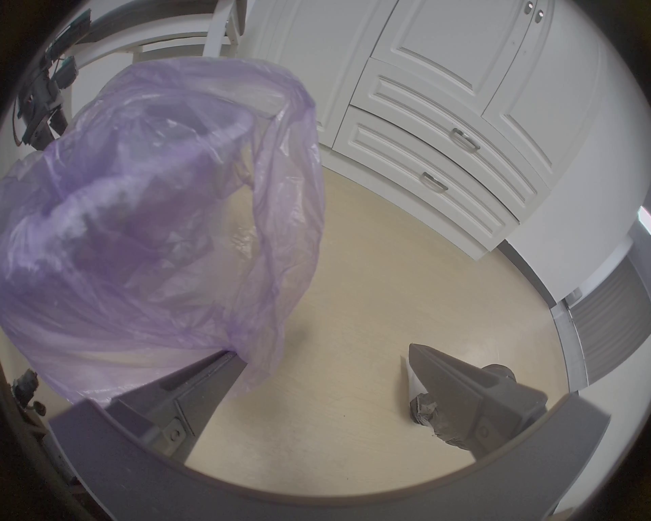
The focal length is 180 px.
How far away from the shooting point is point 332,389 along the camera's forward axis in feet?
0.71

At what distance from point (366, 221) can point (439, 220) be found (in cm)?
35.6

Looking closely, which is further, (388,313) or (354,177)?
(354,177)

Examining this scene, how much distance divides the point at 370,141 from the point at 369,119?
0.08 meters

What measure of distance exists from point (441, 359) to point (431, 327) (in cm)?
35.0

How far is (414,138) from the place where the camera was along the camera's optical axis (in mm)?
472

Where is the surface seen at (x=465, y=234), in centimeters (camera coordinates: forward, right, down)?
(60.3, 57.9, -10.7)

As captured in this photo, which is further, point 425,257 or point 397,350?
point 425,257

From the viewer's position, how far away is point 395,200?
65.5 cm

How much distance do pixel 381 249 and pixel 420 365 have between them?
0.40 meters

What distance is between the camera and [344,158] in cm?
62.6

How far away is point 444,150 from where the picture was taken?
0.45 metres

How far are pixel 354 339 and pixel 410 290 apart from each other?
0.666ft

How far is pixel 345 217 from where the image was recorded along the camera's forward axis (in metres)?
0.49

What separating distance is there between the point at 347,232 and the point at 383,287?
167 mm

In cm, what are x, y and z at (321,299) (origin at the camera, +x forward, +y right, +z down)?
(30.5, -0.6, 6.8)

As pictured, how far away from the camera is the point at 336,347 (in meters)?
0.26

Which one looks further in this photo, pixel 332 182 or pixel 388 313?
pixel 332 182

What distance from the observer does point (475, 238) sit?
584mm

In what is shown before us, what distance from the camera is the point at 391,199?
0.66 metres

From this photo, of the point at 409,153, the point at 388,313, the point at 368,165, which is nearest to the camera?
the point at 388,313

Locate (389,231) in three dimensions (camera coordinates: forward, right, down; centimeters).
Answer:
(52.5, 20.2, -9.3)

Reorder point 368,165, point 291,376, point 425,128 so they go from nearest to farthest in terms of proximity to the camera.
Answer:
point 291,376
point 425,128
point 368,165
